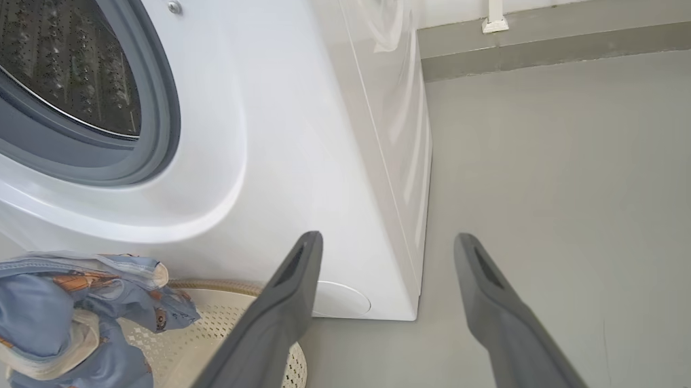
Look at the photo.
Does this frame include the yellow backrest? no
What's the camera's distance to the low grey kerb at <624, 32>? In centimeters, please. Around 69.1 cm.
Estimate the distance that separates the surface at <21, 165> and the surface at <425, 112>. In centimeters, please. Looks like 57.1 cm.
